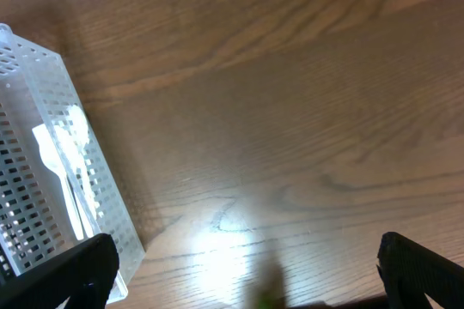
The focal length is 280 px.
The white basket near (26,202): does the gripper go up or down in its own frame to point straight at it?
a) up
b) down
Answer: b
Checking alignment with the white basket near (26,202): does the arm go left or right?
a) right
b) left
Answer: b
